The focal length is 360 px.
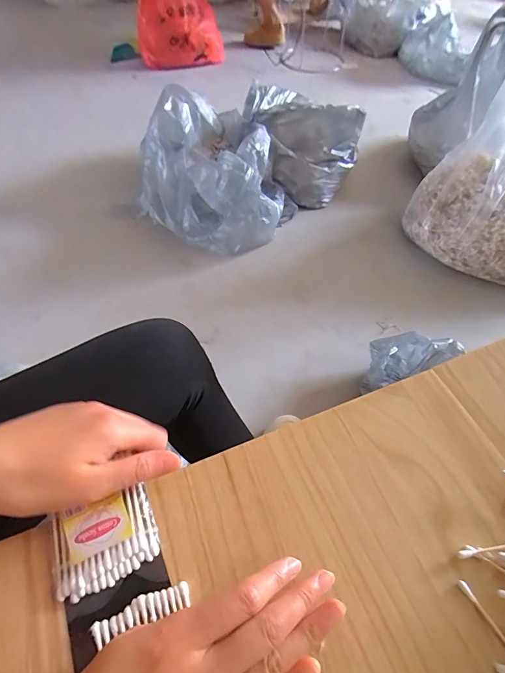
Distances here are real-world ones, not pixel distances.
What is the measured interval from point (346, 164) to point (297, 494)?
1.278 m

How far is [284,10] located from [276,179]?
54.89 inches

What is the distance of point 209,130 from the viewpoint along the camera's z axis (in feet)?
4.609

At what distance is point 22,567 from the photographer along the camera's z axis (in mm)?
223

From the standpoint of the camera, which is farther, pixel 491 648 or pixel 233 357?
pixel 233 357

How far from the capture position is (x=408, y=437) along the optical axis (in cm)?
26.8

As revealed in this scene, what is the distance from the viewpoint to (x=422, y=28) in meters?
1.847

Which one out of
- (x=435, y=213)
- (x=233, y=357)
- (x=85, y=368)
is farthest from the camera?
(x=435, y=213)

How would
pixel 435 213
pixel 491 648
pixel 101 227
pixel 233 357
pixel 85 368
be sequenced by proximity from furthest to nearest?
pixel 101 227 → pixel 435 213 → pixel 233 357 → pixel 85 368 → pixel 491 648

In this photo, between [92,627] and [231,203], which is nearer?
[92,627]

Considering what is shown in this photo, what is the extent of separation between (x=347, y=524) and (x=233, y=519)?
0.263 ft

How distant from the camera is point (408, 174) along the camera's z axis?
1418 mm

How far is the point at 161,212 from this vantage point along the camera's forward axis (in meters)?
1.249

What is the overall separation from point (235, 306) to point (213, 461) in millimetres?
812

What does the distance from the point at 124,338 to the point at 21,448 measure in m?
0.187

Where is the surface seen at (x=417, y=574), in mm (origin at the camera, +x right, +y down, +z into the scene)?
(108, 157, 208)

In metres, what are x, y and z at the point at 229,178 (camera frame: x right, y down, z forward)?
(-0.059, -0.425, 1.104)

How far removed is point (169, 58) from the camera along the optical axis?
76.55 inches

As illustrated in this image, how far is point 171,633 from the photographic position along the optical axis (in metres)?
0.161

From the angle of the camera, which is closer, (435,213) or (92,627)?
(92,627)

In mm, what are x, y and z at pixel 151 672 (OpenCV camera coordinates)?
(-48, 160, 152)

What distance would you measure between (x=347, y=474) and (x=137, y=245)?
1158 mm

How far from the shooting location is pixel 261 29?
7.455 ft
